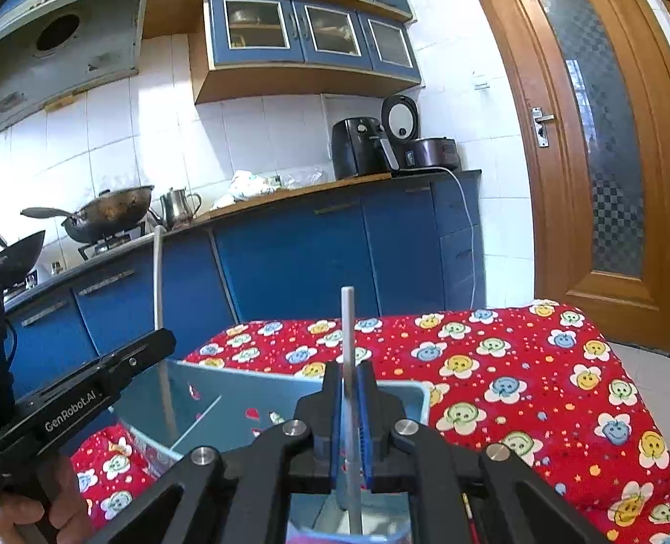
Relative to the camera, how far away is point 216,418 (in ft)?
0.512

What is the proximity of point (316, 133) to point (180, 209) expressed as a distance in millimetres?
755

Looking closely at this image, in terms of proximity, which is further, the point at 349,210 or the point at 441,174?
the point at 441,174

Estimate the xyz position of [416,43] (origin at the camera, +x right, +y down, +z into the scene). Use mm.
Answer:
(429, -1279, 1249)

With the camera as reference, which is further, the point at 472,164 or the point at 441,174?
the point at 472,164

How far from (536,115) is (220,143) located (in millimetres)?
1349

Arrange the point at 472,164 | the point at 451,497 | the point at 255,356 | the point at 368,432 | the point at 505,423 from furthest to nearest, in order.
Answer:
the point at 472,164
the point at 255,356
the point at 505,423
the point at 368,432
the point at 451,497

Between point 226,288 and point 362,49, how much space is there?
1200 millimetres

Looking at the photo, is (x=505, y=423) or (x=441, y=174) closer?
(x=505, y=423)

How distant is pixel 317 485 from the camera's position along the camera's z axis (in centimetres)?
5.8

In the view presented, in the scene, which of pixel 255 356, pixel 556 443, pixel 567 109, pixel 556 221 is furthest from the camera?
pixel 556 221

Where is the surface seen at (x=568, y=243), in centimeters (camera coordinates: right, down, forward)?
(100.5, -14.5, 100.1)

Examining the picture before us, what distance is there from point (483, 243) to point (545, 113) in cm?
74.9

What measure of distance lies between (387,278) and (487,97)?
101.4 cm

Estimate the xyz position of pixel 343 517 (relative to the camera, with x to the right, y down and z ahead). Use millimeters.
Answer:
(4, 156, 144)

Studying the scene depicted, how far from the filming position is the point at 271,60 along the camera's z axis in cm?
87.7

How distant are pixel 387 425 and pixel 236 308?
2.316 ft

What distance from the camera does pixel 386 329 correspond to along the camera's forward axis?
1.261 ft

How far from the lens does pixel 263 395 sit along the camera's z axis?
5.99 inches

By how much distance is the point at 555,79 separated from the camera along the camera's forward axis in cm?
78.3

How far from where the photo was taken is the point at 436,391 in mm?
243

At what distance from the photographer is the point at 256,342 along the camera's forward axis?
16.77 inches

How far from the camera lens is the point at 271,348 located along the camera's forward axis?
1.317 ft
